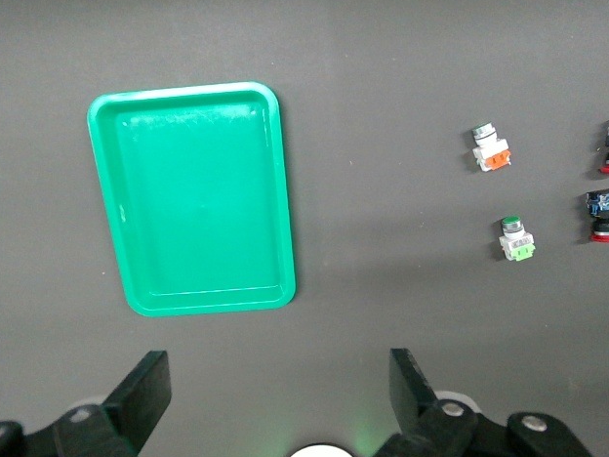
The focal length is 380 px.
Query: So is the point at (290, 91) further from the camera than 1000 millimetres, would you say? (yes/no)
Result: no
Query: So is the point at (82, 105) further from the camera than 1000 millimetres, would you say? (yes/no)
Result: no
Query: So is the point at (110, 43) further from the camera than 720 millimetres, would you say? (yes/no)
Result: no
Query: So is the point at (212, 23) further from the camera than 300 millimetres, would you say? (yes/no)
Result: yes
